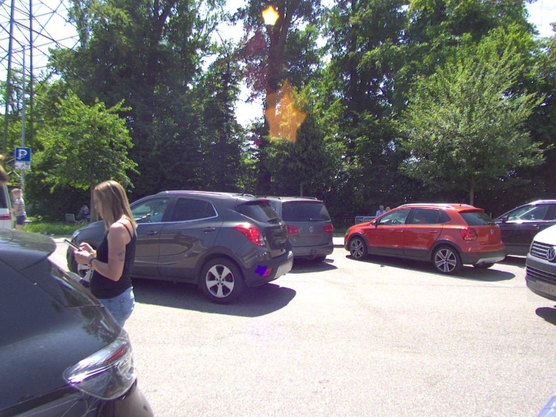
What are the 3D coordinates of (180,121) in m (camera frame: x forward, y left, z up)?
(29.74, 7.66, 6.56)

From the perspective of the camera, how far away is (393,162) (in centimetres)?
2436

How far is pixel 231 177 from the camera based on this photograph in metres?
27.1

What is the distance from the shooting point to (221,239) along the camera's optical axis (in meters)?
5.70

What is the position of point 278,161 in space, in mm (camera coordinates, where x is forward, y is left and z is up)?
(18412, -22, 2171)

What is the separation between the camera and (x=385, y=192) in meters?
24.2

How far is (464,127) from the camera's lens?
16059 mm

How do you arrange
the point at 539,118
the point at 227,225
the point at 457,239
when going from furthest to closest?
the point at 539,118 → the point at 457,239 → the point at 227,225

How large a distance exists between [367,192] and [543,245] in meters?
19.5

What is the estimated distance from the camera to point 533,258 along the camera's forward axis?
5.61 meters

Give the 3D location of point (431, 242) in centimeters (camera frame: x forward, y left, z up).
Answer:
(882, -340, -72)

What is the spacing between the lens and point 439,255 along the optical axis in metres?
8.68

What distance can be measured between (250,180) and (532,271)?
91.1 ft

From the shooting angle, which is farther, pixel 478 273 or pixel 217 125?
pixel 217 125

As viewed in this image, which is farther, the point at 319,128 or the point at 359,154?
the point at 359,154

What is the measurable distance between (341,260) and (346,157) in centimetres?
1975

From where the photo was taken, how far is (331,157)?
58.5ft

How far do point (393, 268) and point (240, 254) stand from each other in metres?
4.65

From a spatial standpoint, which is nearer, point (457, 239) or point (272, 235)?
point (272, 235)

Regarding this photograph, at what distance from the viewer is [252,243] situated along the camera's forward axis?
18.4 feet

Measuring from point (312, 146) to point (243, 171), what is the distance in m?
10.2

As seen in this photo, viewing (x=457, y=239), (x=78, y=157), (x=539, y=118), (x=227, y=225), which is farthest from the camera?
(x=539, y=118)

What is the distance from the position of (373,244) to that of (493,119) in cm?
1154
